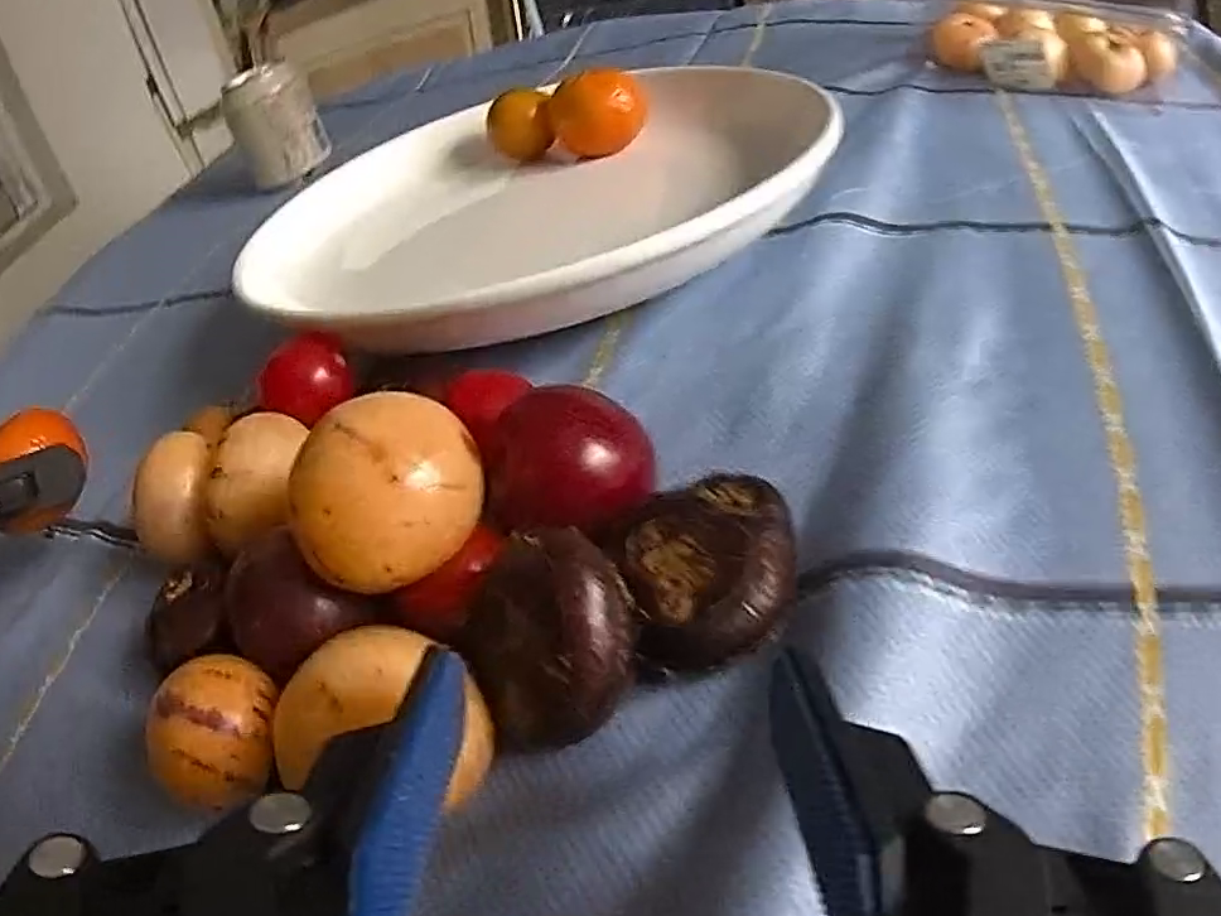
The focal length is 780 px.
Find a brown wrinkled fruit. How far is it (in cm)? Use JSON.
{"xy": [705, 562], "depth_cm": 15.8}
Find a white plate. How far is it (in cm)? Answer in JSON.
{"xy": [425, 244], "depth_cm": 33.7}
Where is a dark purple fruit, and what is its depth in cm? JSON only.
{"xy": [285, 613], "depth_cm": 16.2}
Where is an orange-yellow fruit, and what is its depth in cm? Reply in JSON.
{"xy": [601, 106], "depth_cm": 34.5}
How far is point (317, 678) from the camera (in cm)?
13.9
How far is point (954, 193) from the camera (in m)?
0.277
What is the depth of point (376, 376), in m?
0.241
